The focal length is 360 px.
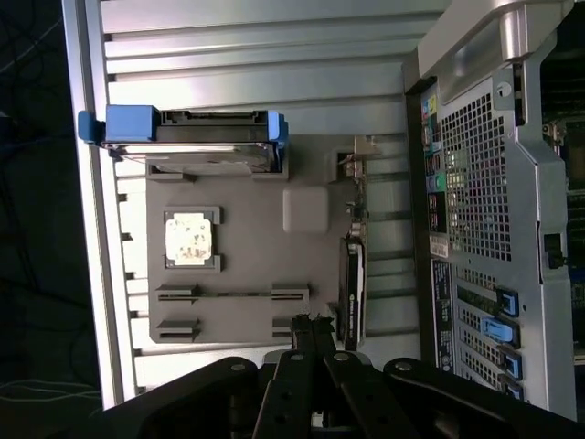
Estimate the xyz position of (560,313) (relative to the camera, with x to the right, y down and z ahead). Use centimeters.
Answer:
(15.2, 5.0, 20.1)

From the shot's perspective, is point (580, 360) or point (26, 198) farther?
point (26, 198)

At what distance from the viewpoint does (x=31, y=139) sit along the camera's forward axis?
3.764ft

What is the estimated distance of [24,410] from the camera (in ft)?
4.02

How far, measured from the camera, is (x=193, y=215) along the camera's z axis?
344 millimetres

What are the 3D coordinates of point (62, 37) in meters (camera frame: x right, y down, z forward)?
(-0.741, -0.605, 1.152)

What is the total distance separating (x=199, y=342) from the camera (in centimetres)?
36.2

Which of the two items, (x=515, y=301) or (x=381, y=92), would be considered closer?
(x=515, y=301)

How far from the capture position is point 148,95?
1.181ft

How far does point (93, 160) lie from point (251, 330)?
0.767 ft

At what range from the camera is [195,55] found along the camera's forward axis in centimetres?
35.8

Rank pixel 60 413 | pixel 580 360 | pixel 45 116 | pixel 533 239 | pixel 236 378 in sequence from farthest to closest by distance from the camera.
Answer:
pixel 60 413
pixel 45 116
pixel 580 360
pixel 533 239
pixel 236 378

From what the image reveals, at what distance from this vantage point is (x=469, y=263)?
28.0cm

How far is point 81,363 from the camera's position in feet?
3.93

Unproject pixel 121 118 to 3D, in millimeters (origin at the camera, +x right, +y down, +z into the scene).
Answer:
(-96, -59, 201)

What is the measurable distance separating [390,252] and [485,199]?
129 mm

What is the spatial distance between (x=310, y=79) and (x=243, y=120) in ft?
0.59

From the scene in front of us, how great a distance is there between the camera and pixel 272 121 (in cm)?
19.8

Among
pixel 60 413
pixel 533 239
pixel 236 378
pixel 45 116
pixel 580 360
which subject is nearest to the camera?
pixel 236 378

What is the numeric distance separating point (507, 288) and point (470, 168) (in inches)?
3.62

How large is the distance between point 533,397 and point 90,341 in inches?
51.11

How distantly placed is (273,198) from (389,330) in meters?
0.18

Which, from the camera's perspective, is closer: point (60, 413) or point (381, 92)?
point (381, 92)
